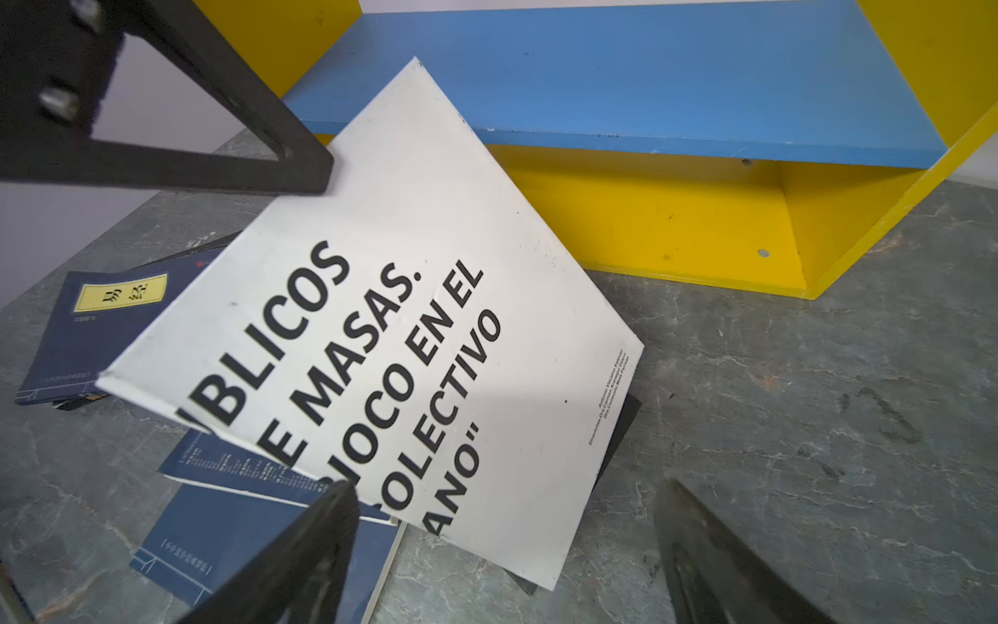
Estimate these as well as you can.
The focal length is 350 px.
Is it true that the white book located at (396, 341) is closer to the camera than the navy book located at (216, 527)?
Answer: yes
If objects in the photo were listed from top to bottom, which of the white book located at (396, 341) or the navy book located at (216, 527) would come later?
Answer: the navy book
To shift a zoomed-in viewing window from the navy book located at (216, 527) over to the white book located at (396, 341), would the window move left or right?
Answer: right
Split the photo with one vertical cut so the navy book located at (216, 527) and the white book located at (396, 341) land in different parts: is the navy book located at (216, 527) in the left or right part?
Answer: left
